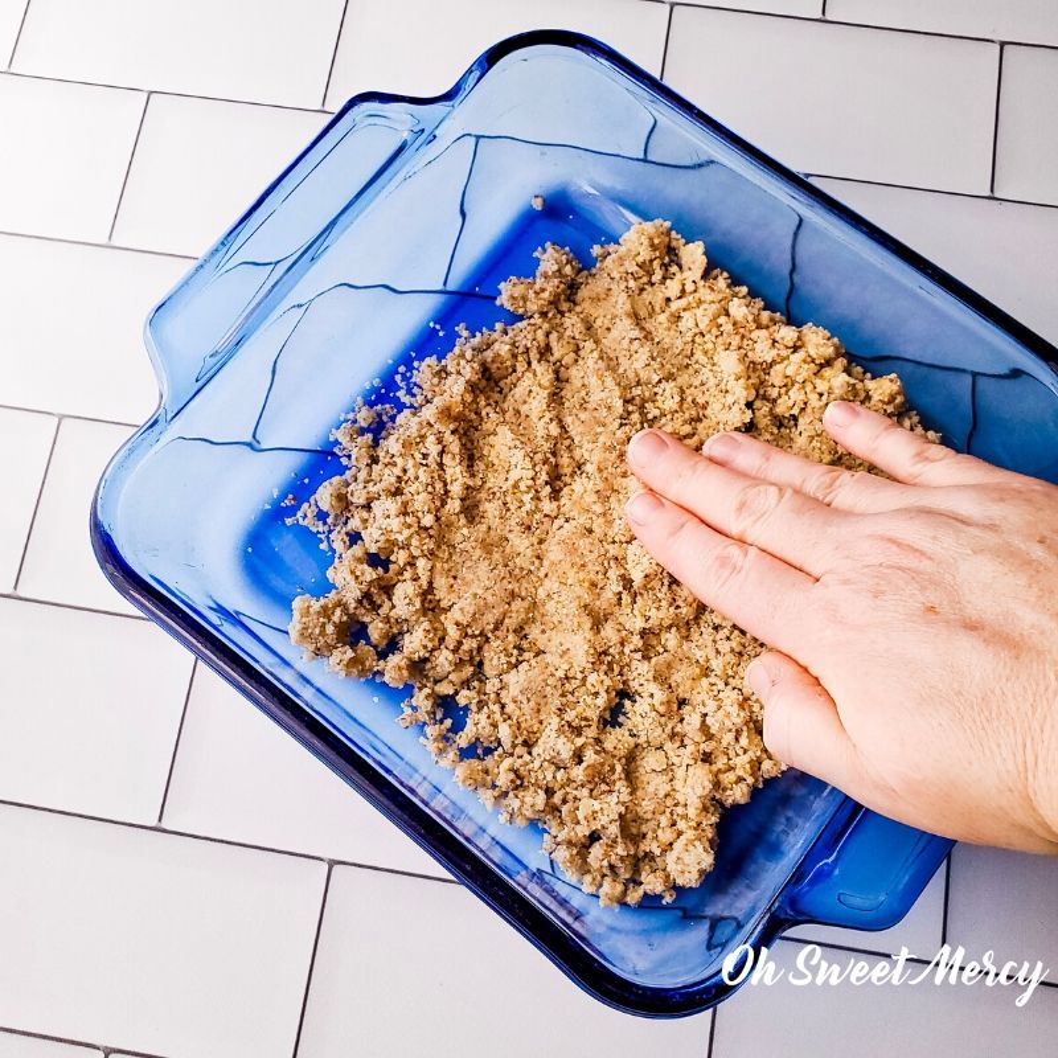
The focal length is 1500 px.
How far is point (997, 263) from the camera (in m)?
0.599
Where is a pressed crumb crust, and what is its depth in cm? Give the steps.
Location: (566, 554)
Opposite edges: (556, 861), (635, 226)
Size in pixels = √((635 − 556)² + (861 − 226)²) = 640 px
Physical size ≈ 21.1 cm
Distance from the camera = focal length × physical size ÷ size in pixels = 1500 × 21.1 ÷ 640 = 49.5 cm
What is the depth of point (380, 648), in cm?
49.8
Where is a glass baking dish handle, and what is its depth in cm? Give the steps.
Location: (281, 240)
Opposite edges: (156, 374), (442, 97)
Size in pixels = √((442 − 156)² + (374 − 97)²) = 398 px
Physical size ≈ 13.6 cm
Distance from the camera = focal length × physical size ÷ size in pixels = 1500 × 13.6 ÷ 398 = 51.3 cm
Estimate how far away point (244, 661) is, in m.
0.484
